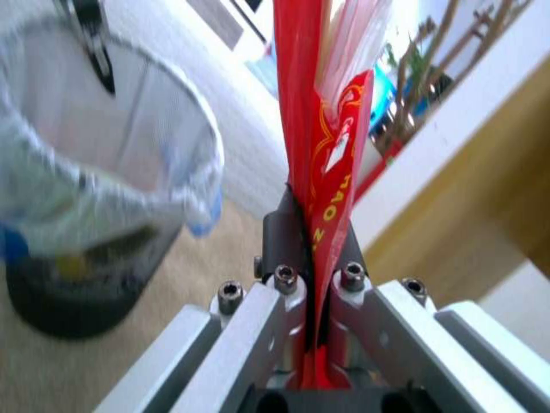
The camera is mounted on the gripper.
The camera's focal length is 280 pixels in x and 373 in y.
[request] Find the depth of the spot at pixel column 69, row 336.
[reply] roughly 42.7 cm
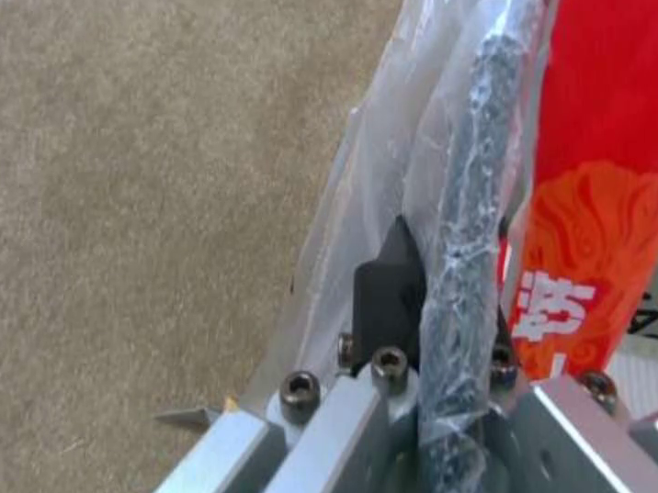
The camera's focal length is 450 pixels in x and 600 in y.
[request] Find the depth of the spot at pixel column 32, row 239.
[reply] roughly 40.1 cm
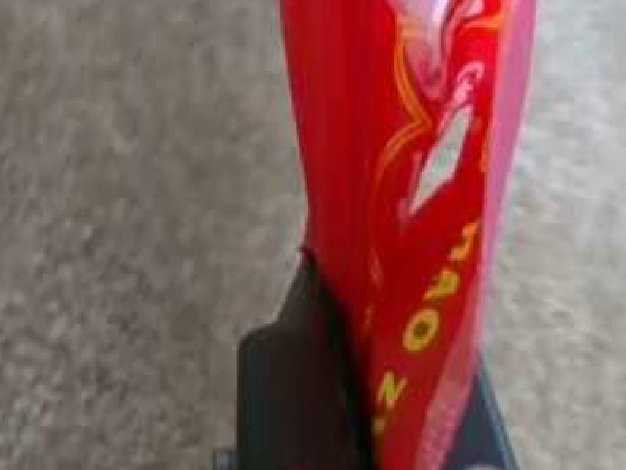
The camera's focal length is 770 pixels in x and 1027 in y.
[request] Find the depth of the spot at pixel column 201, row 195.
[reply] roughly 19.7 cm
